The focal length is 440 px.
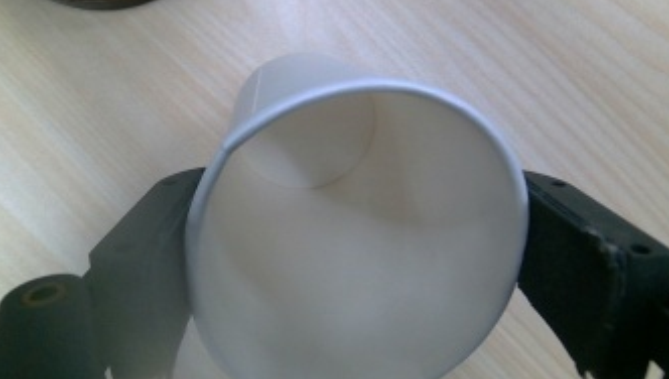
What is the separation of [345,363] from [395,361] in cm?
1.1

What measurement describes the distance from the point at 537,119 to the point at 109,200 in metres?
0.187

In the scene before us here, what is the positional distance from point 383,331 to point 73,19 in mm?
172

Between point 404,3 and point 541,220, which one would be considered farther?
point 404,3

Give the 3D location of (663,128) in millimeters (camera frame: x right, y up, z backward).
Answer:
(148, 28, -200)

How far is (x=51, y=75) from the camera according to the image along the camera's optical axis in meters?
0.173

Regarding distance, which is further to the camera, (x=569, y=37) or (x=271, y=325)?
(x=569, y=37)

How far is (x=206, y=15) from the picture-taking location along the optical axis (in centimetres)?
17.9

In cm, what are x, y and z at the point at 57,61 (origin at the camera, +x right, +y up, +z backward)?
(-11.4, 5.3, -17.3)

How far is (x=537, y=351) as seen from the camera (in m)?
0.200

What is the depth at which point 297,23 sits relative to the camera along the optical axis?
18.3cm

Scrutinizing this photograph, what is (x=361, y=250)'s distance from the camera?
13.1 centimetres

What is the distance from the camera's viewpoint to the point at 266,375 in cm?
8.4

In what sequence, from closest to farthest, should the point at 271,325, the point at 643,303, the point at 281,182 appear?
the point at 643,303 < the point at 271,325 < the point at 281,182

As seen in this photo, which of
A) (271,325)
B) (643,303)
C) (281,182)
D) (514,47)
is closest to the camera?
(643,303)

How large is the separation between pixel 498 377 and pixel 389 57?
0.148m

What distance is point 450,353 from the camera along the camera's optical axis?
0.092 meters

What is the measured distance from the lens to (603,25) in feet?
0.639

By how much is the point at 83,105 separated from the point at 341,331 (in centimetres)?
14.5

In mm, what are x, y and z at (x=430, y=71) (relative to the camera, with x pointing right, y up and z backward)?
(41, 51, -189)

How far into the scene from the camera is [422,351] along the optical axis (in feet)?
0.312

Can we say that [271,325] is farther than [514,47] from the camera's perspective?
No

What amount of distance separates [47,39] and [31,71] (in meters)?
0.015
